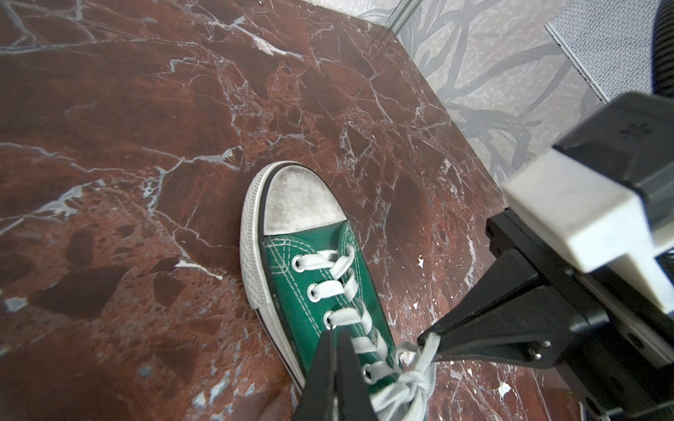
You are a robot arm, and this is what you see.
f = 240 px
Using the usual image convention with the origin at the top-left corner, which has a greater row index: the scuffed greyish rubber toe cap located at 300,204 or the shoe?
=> the shoe
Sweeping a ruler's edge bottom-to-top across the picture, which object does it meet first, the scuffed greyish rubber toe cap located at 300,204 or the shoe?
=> the shoe
